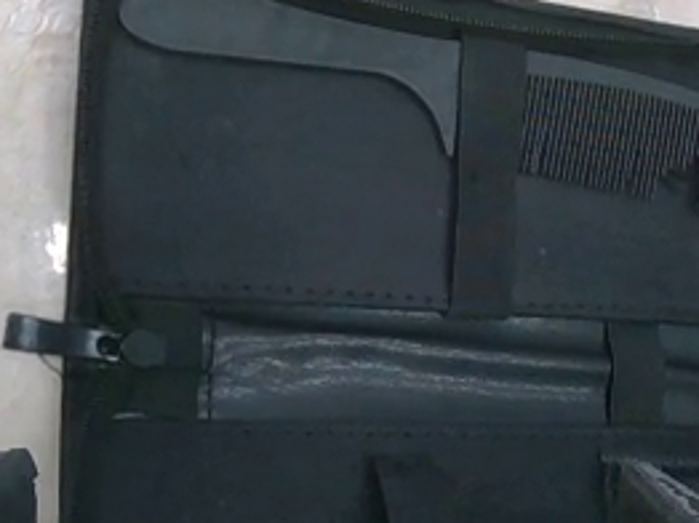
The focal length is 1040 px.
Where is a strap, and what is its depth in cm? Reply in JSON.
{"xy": [492, 68], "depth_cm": 28.4}
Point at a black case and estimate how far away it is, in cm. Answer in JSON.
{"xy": [420, 262], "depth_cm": 28.0}
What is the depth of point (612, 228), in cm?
30.0
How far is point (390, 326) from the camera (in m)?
0.277
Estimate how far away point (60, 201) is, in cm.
25.7
